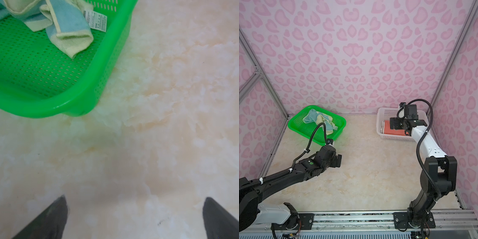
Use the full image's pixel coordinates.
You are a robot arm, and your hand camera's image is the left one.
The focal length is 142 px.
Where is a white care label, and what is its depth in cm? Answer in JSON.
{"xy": [98, 20], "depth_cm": 26.4}
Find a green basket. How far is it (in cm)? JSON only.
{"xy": [1, 94], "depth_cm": 13.4}
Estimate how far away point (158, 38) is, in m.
0.263
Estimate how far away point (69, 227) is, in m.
0.181
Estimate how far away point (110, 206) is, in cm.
18.5
